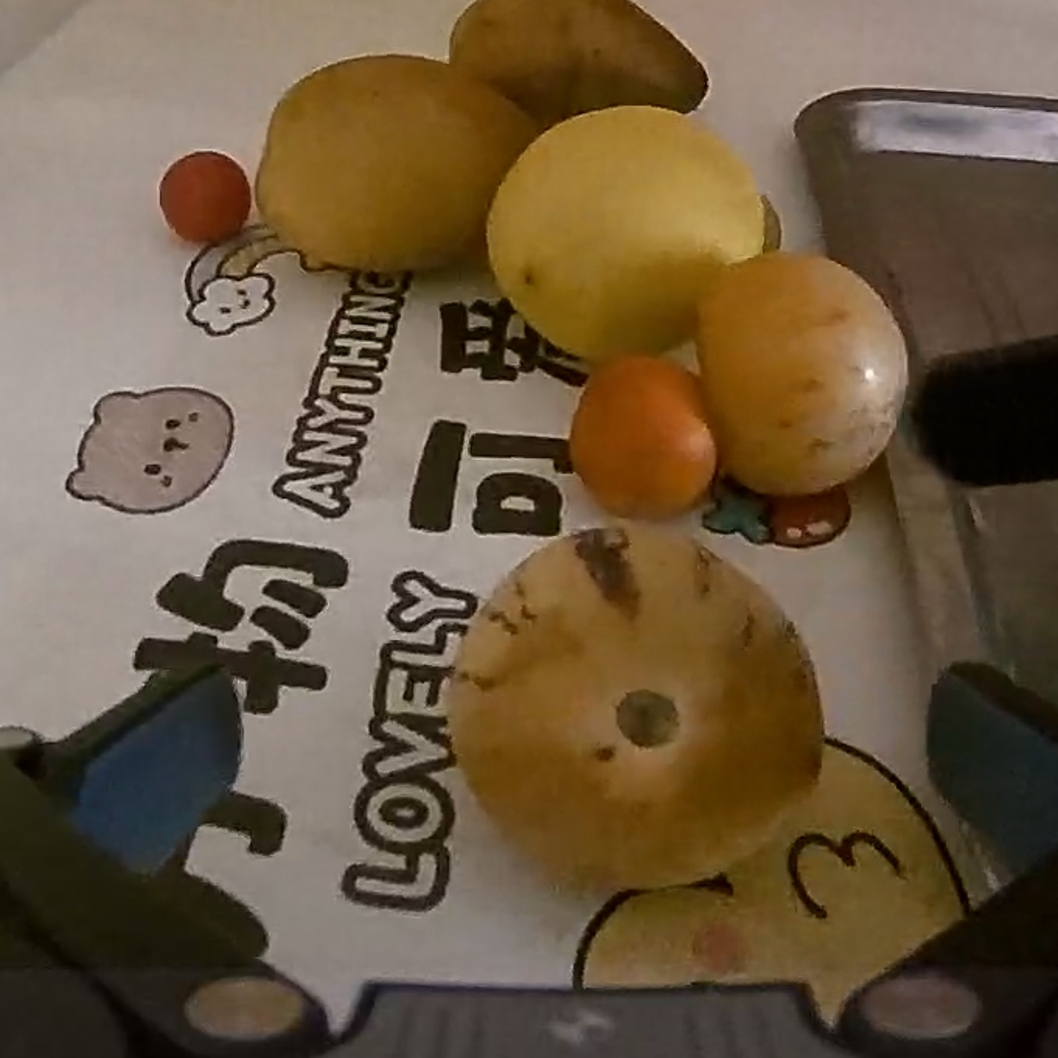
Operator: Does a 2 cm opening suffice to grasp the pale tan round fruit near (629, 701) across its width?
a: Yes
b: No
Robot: b
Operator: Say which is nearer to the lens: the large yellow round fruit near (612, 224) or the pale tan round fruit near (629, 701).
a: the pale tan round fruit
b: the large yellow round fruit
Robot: a
